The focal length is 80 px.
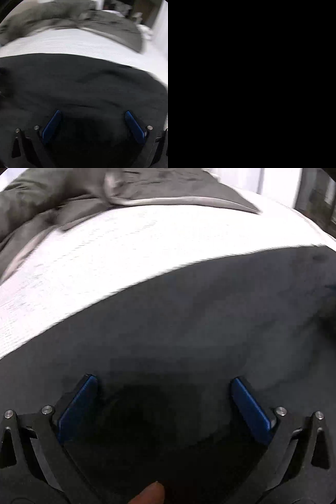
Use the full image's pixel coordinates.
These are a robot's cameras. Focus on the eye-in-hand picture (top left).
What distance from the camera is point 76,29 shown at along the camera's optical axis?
1.261ft

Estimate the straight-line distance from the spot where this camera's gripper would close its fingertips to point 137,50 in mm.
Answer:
322

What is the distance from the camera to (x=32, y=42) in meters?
0.287

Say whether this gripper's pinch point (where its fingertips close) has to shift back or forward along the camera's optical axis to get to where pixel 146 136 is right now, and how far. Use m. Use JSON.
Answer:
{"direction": "back", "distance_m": 0.085}

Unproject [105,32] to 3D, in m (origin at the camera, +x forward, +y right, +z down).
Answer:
(0.334, 0.102, -0.269)

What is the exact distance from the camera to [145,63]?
0.764 feet

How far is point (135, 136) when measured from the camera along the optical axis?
0.057 m

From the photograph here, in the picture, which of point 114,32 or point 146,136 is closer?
point 146,136

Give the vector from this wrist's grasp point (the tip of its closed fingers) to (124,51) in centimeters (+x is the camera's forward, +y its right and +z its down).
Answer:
(14.3, 14.9, -17.9)

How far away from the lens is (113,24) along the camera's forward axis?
38.1 cm

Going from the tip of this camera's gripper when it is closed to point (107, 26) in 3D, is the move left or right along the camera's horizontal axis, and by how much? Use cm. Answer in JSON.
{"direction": "right", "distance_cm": 11.4}

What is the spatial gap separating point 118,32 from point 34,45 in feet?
1.384

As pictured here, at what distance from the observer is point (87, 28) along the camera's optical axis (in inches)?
14.93

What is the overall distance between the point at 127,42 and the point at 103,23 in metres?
0.226

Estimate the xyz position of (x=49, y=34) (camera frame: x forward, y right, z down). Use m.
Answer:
(0.335, -0.194, -0.264)

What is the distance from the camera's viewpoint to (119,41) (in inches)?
12.02

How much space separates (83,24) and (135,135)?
21.41 inches

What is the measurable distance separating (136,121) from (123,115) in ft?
0.112

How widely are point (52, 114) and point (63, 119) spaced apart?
0.020 m

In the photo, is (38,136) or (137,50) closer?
(38,136)

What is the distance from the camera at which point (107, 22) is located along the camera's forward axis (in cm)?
38.9

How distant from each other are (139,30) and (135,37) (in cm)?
23.8

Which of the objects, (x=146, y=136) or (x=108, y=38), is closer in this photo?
(x=146, y=136)

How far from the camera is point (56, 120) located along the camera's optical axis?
0.279 feet

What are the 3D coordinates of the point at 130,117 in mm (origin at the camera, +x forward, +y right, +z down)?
(79, 57, 42)
